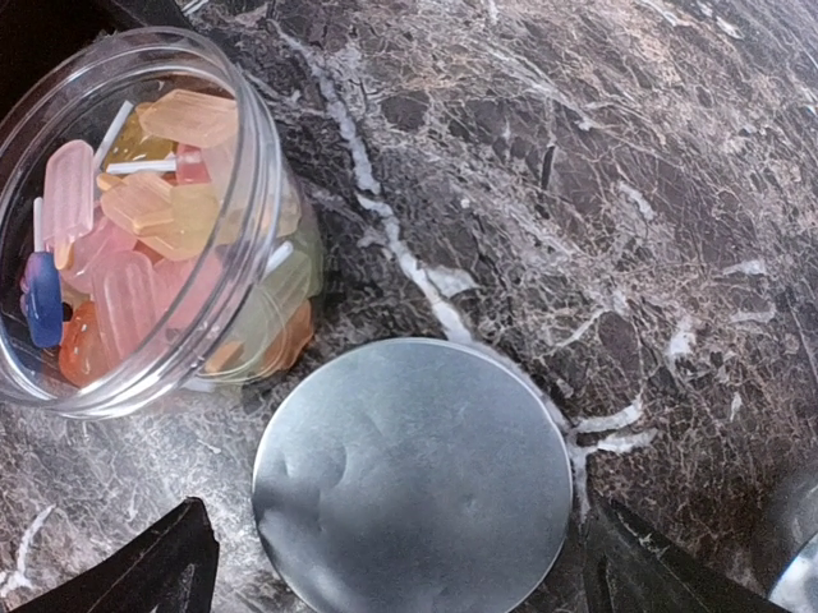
### To bring the jar toward the round silvery lid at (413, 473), should the gripper drag it leftward in the image?
No

### Quick one: tapping the round silvery lid to move it nearer the jar. right or left side, as seen in the image?
Right

